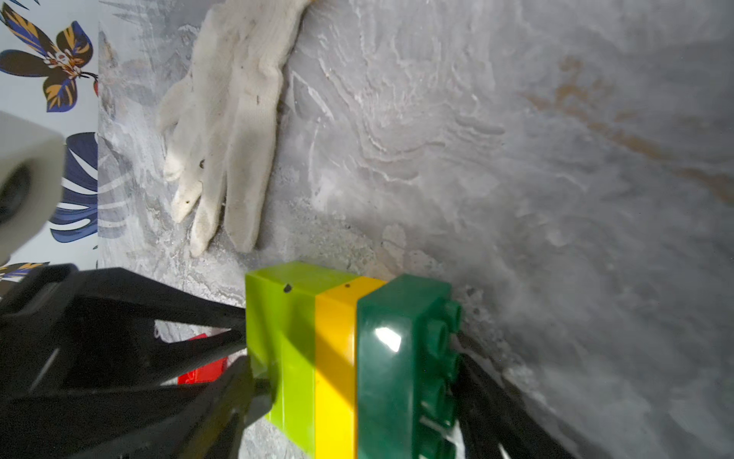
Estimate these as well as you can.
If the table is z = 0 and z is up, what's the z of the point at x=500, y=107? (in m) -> 0.000 meters.
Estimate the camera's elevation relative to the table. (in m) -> 0.086 meters.
